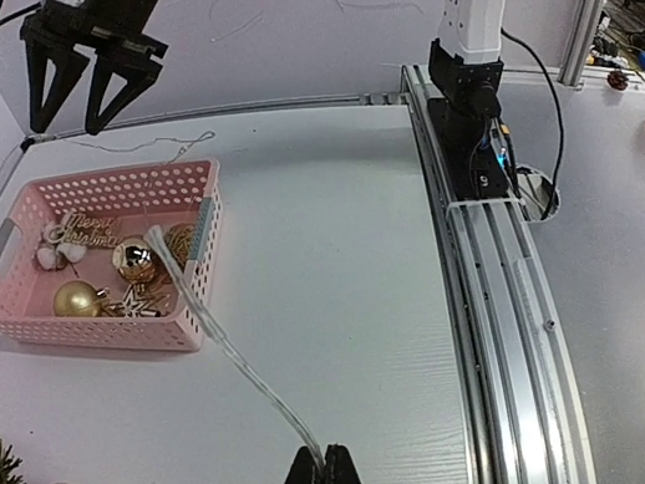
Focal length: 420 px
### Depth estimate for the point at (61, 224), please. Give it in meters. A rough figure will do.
Somewhere near 0.51 meters.

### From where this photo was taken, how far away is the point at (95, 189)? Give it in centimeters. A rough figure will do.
49 centimeters.

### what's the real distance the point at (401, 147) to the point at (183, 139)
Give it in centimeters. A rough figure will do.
Just about 33 centimeters.

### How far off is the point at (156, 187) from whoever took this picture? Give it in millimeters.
It's 496 millimeters away.

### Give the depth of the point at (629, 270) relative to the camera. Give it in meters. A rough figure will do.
The point at (629, 270) sits about 0.42 meters away.

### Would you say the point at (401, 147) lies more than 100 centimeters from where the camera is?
Nope

